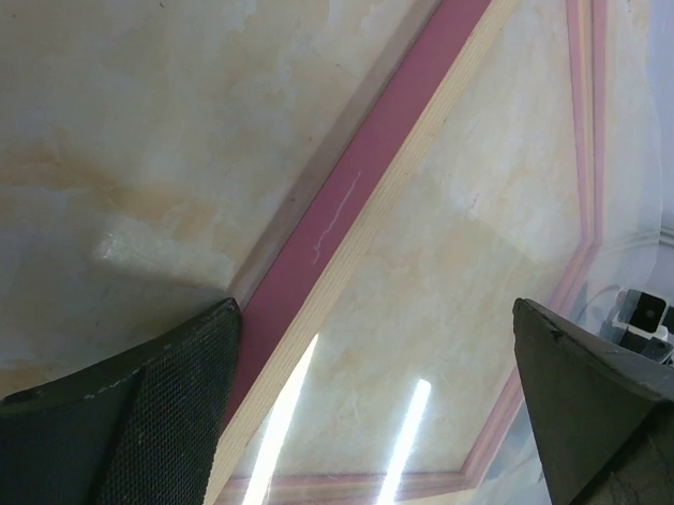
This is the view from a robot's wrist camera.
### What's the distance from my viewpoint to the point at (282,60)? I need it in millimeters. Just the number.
134

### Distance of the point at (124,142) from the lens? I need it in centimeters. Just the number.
11.2

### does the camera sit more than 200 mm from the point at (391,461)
Yes.

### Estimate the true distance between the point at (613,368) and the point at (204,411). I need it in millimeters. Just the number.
95

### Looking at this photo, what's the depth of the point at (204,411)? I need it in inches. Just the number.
4.7

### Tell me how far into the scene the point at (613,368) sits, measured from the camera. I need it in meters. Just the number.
0.085

